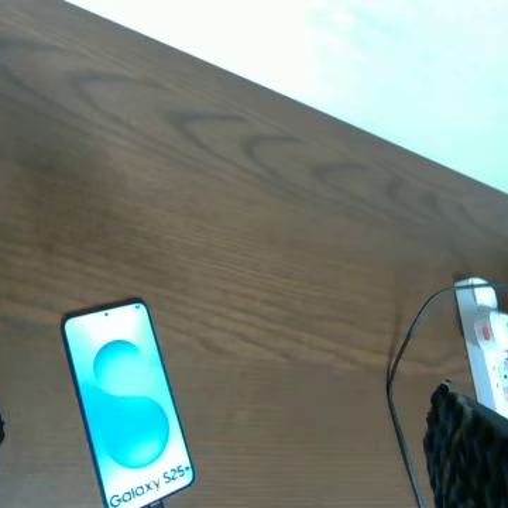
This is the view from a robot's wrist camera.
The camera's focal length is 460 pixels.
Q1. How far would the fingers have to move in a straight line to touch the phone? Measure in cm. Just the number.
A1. 30

